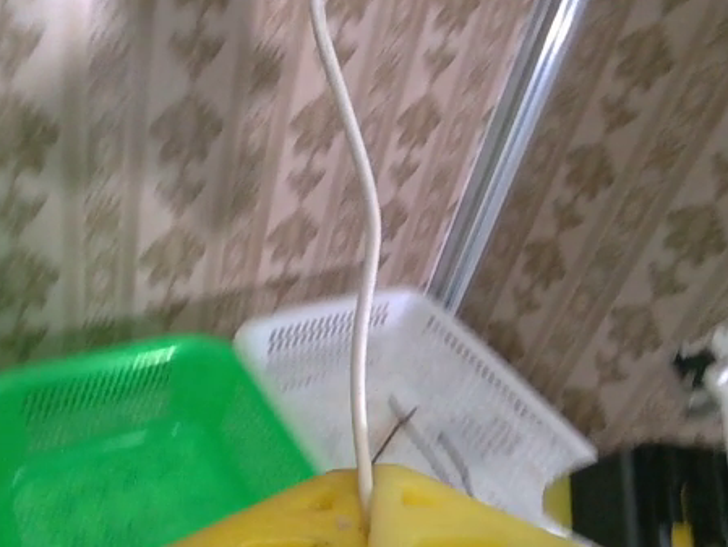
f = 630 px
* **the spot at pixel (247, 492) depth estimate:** 0.591 m.
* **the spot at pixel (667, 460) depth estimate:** 0.326 m.
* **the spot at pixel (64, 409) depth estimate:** 0.566 m.
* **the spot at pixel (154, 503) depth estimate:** 0.570 m.
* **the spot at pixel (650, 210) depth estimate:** 0.697 m.
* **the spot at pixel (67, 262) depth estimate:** 0.552 m.
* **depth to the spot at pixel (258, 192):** 0.640 m.
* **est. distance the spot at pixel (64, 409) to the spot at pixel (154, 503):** 0.118 m.
